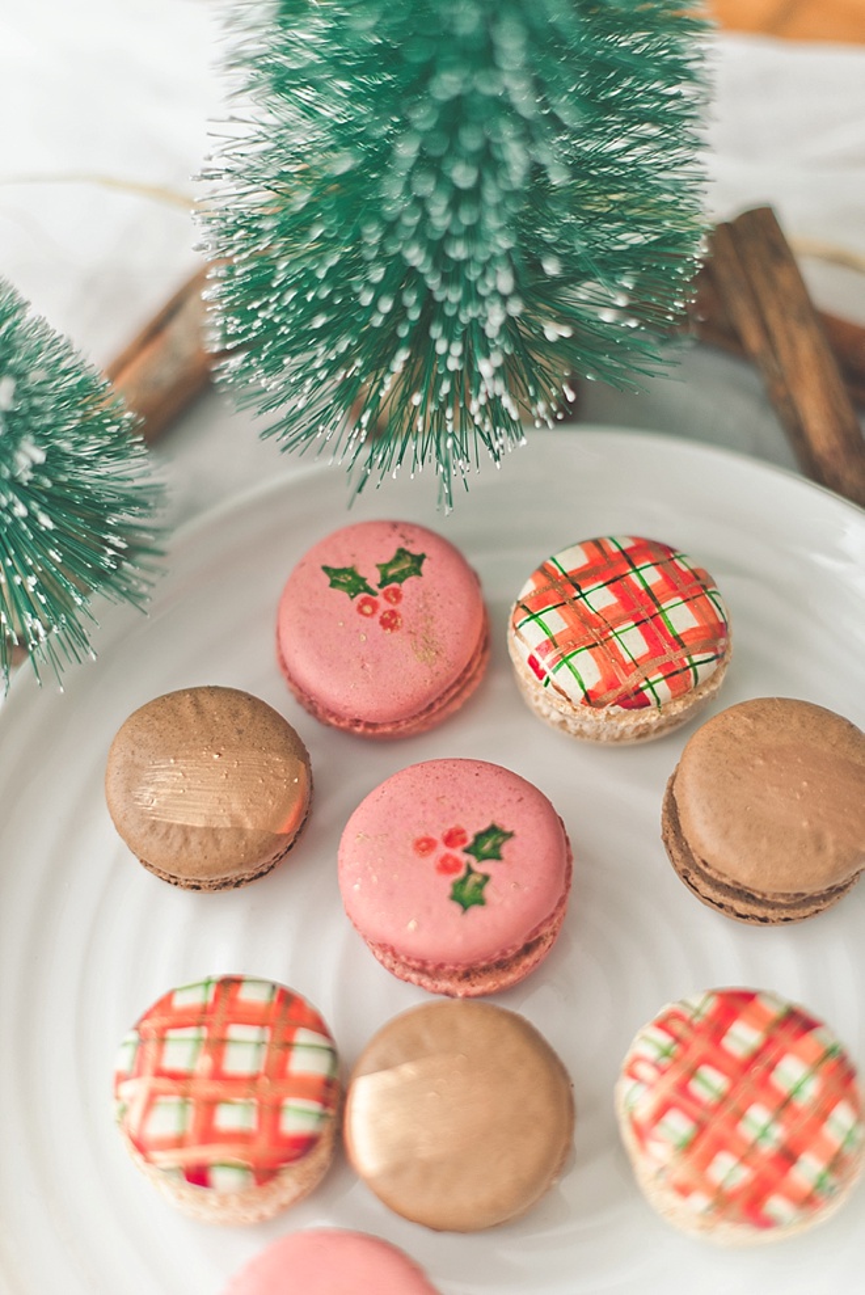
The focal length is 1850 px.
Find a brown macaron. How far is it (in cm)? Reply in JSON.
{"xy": [458, 1116], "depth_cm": 34.7}
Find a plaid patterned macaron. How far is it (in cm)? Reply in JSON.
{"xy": [230, 1097], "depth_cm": 35.4}
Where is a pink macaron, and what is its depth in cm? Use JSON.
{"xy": [455, 874], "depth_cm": 36.8}
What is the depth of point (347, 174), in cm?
34.9
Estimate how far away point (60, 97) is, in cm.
52.3
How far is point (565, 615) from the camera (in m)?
0.398
